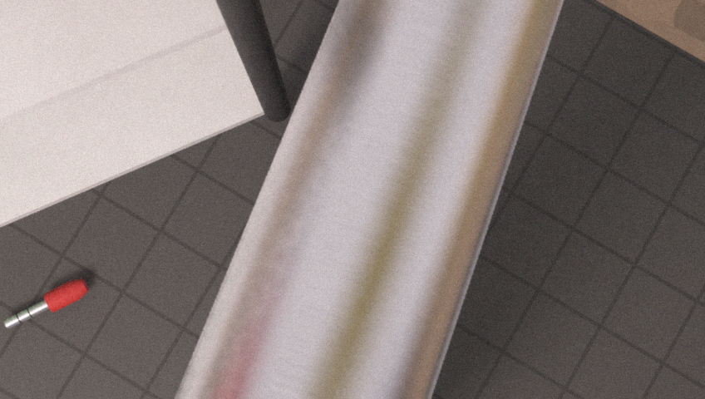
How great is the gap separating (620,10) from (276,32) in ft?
3.049

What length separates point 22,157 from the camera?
629 mm

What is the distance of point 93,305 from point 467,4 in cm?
41.3

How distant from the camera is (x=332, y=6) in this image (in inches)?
25.60

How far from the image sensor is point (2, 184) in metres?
0.627

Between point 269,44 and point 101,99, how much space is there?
197 mm

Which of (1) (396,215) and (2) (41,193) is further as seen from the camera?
(2) (41,193)

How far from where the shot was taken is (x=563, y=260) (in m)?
0.633

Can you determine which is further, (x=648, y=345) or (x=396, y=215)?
(x=648, y=345)

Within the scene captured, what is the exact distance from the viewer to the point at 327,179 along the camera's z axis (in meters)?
0.273

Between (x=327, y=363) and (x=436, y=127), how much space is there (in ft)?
0.236

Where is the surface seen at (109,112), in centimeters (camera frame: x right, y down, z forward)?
(-15.5, -5.5, 63.3)

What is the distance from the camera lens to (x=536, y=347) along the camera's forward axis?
2.056 ft

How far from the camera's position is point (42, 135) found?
631 millimetres

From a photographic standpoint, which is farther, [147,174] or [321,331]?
[147,174]

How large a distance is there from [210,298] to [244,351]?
0.376 m

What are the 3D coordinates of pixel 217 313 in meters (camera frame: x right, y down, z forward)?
(-0.037, 0.032, 0.274)

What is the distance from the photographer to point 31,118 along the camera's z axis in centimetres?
63.2

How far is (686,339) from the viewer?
2.059ft

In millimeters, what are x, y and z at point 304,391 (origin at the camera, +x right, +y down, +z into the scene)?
(-12, 49, 252)

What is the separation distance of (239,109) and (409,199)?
1.241 feet
